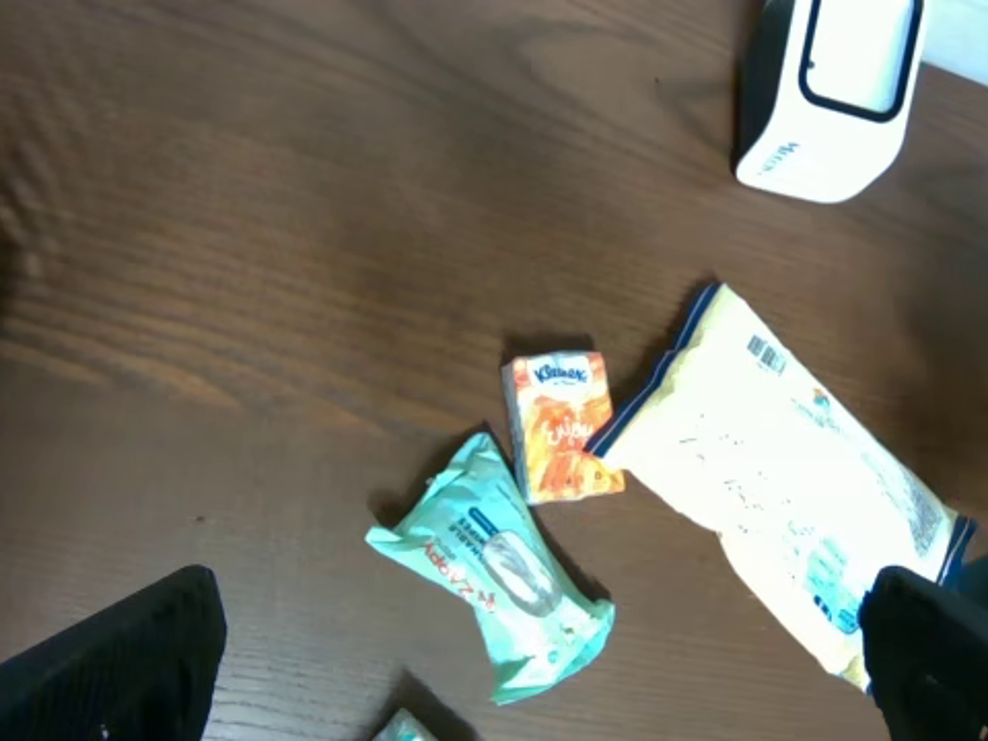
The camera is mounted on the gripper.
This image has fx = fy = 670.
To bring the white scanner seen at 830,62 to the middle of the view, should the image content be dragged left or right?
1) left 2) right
1
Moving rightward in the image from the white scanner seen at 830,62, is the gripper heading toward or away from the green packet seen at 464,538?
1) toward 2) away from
2
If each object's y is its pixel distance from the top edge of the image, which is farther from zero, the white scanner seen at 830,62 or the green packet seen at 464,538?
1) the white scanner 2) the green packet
2
